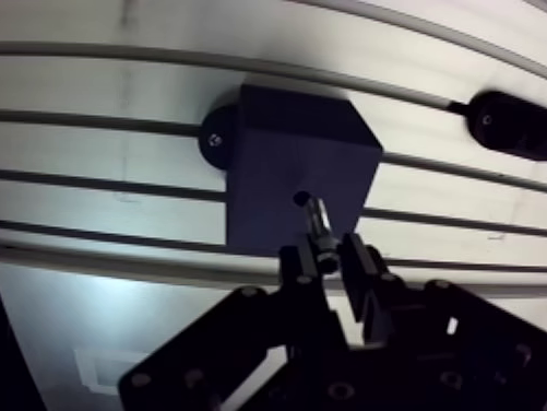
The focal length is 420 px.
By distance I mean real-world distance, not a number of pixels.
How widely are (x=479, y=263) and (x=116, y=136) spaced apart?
1.144ft

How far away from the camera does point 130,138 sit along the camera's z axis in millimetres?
271

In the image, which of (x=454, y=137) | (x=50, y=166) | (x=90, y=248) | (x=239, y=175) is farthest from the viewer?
(x=90, y=248)

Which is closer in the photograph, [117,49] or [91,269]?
[117,49]

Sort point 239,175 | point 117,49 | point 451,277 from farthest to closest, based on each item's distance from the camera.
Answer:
1. point 451,277
2. point 117,49
3. point 239,175

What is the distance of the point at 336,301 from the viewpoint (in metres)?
0.367

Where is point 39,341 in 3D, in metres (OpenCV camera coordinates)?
(-0.240, 0.141, 0.367)

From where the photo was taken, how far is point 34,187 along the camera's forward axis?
11.15 inches

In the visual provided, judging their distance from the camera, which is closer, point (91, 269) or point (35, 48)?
point (35, 48)

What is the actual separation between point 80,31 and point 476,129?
11.10 inches

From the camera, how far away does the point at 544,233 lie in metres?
0.378

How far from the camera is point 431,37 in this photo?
25.1 cm

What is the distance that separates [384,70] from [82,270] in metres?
0.280

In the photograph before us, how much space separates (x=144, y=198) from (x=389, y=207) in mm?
190

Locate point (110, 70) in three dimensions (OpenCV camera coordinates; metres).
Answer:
(-0.102, -0.086, 0.242)

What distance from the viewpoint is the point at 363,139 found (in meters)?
0.220

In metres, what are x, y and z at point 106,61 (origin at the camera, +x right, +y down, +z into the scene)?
(-0.104, -0.091, 0.238)

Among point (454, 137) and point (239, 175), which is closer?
point (239, 175)

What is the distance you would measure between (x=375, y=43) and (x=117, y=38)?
16.2 centimetres

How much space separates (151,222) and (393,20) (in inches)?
9.01

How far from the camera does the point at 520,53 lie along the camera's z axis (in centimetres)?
25.9

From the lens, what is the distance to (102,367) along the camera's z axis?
39.8 cm

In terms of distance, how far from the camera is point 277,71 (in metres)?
0.262
